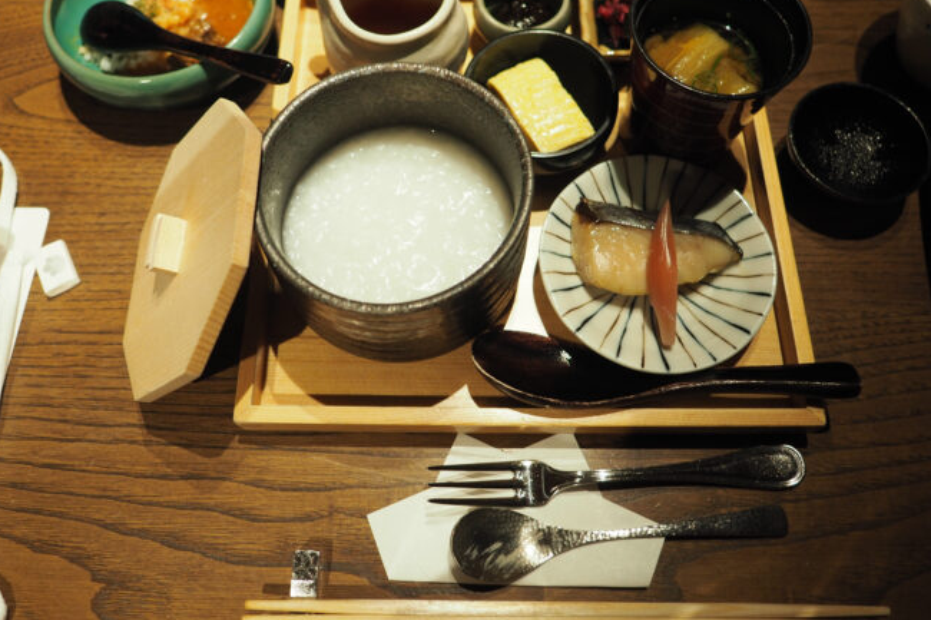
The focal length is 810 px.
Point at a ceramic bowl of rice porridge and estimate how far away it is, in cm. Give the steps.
Position in the image: (396, 209)
Edges: (384, 63), (410, 358)
Apparent size = sqrt((410 - 384)^2 + (358 - 63)^2) = 296 px
True size: about 12.2 cm
Distance from the camera = focal length * true size / apparent size = 810 * 12.2 / 296 = 33.4 cm
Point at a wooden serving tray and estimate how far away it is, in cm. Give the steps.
Position in the image: (453, 380)
Edges: (251, 311), (809, 341)
Apparent size = sqrt((809 - 251)^2 + (341 - 311)^2) = 559 px
True size: about 23.1 cm
Distance from the camera = focal length * true size / apparent size = 810 * 23.1 / 559 = 33.5 cm
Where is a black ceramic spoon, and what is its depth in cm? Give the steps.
Position in the image: (629, 387)
Edges: (477, 367), (858, 387)
Apparent size = sqrt((858 - 477)^2 + (387 - 367)^2) = 382 px
True size: about 15.1 cm
Distance from the camera = focal length * true size / apparent size = 810 * 15.1 / 382 = 32.0 cm
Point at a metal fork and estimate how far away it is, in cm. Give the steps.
Position in the image: (683, 473)
Edges: (428, 484), (804, 464)
Apparent size = sqrt((804 - 428)^2 + (484 - 464)^2) = 377 px
True size: about 14.7 cm
Distance from the camera = focal length * true size / apparent size = 810 * 14.7 / 377 = 31.6 cm
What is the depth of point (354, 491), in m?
0.32
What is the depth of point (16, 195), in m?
0.39
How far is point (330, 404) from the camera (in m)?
0.33
